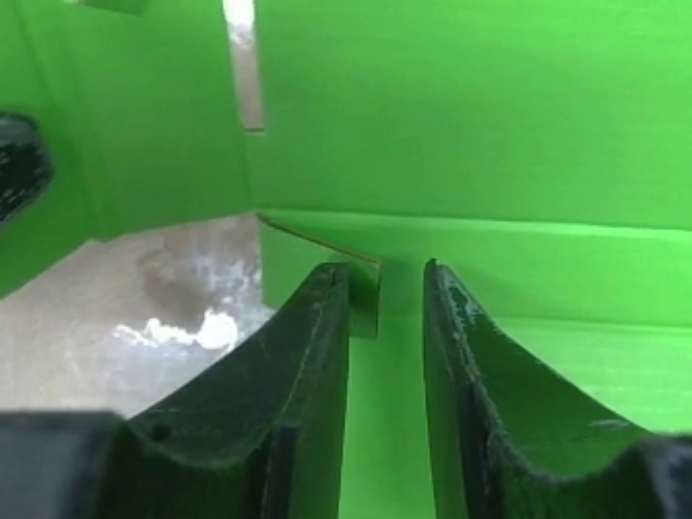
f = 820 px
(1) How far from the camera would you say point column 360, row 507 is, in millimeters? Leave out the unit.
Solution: 180
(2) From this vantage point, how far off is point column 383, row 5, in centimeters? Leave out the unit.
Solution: 12.3
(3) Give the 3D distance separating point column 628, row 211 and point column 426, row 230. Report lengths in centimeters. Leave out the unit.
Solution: 3.9
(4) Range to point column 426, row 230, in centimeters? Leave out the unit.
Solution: 15.7
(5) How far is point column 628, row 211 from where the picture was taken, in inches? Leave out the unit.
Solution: 6.0
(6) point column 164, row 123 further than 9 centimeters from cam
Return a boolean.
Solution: True
